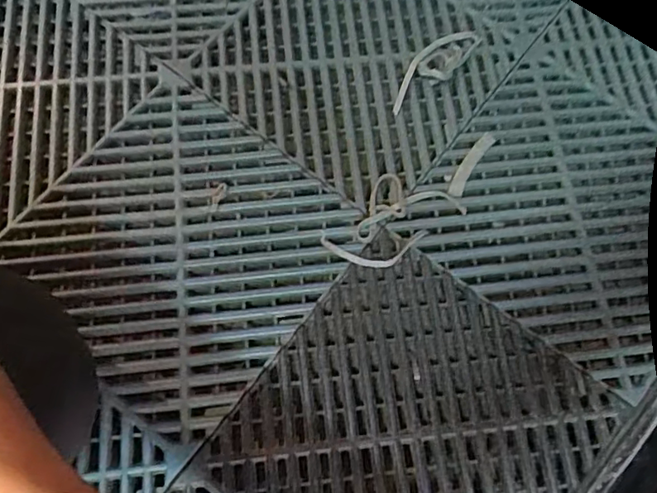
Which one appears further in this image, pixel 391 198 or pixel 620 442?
pixel 391 198

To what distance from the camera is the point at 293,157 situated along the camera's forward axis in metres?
0.410

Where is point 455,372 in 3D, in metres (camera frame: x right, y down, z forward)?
(0.084, 0.083, 0.364)

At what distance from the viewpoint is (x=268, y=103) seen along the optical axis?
430 millimetres

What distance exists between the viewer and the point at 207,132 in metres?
0.411

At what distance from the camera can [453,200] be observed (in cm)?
39.9

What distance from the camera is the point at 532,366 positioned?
0.363m

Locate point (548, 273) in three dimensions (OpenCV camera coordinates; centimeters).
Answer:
(15.3, 1.9, 38.4)

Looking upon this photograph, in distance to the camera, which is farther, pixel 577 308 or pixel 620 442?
pixel 577 308

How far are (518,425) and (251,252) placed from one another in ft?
0.684

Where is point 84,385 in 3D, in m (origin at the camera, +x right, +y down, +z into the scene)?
(-0.138, 0.079, 0.312)

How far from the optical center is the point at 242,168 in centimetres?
40.4

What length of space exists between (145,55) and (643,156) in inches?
15.47

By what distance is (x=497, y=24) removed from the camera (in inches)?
17.72

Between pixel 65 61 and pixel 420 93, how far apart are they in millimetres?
281

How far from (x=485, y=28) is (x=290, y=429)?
13.51 inches

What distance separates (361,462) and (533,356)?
133mm

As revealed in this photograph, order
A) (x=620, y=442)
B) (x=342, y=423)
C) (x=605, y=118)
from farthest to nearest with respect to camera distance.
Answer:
(x=605, y=118) > (x=342, y=423) > (x=620, y=442)

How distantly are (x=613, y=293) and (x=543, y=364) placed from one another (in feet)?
0.243

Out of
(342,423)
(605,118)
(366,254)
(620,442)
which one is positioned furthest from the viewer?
(605,118)

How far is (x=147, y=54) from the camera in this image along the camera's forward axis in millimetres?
431

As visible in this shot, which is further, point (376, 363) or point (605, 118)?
point (605, 118)

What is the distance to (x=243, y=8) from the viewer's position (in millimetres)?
452
